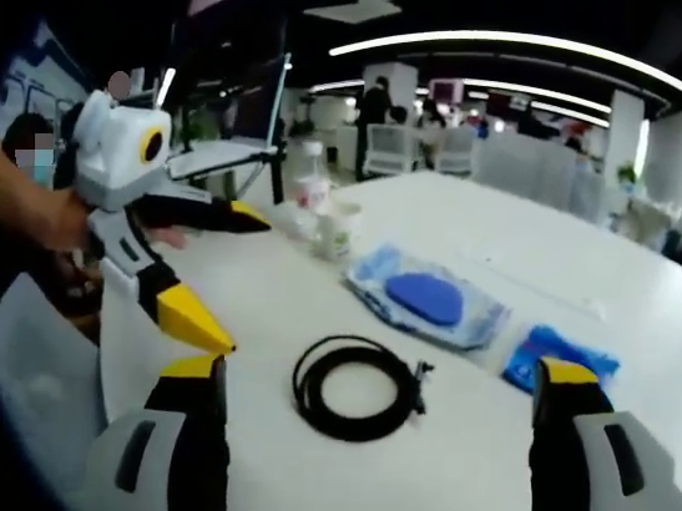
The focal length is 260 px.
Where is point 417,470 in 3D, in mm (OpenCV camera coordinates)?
(52, 171, 151)

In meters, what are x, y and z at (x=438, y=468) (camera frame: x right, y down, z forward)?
(0.069, 0.172, 0.150)

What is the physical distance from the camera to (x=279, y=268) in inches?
16.21

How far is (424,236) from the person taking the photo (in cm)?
50.6

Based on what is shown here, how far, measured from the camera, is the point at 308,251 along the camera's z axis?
46.1 cm

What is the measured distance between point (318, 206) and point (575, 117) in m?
5.745

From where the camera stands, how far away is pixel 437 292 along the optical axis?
12.96 inches

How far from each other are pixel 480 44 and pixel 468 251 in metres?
5.177

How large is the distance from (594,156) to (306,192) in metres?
5.591

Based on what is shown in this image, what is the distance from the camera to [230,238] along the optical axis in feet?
1.670

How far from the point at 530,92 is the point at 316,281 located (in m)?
5.619

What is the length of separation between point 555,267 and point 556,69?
5.354 metres

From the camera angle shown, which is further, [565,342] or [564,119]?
[564,119]

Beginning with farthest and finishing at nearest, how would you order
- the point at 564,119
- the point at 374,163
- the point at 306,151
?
the point at 564,119, the point at 374,163, the point at 306,151

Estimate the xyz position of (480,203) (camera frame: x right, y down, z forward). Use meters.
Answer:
(0.410, -0.153, 0.695)

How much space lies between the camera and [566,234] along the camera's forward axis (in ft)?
1.677

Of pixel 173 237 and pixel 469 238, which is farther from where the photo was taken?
pixel 469 238

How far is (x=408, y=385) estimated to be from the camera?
0.713 feet

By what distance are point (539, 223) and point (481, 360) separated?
21.65 inches

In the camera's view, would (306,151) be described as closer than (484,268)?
No

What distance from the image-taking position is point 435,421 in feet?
0.621

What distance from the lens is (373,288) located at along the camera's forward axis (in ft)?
1.136

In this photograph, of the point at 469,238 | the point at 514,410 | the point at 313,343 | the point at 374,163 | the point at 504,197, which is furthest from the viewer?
the point at 374,163
